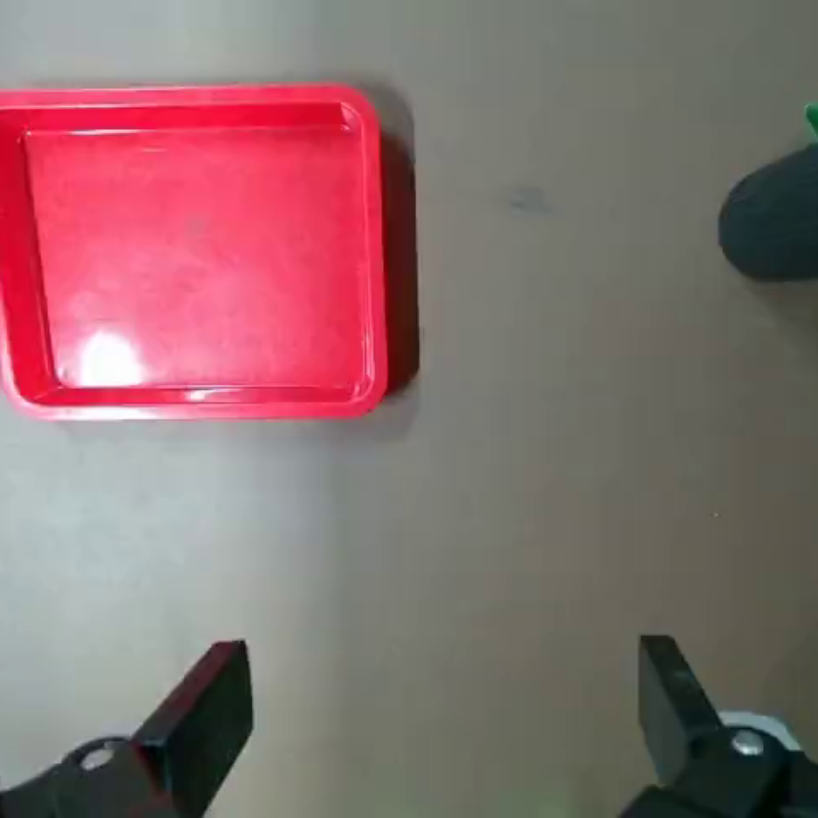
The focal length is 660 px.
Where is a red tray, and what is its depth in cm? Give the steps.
Pixel: (183, 237)
Opposite edges: (173, 90), (179, 418)
Size in the image = √((179 - 173)² + (418 - 90)²) = 328 px
True size ≈ 26.1 cm
Distance = focal length × true size / size in the image = 660 × 26.1 / 328 = 52.5 cm
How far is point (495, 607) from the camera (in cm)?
61.3
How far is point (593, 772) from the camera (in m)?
0.640
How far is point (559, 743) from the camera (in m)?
0.636
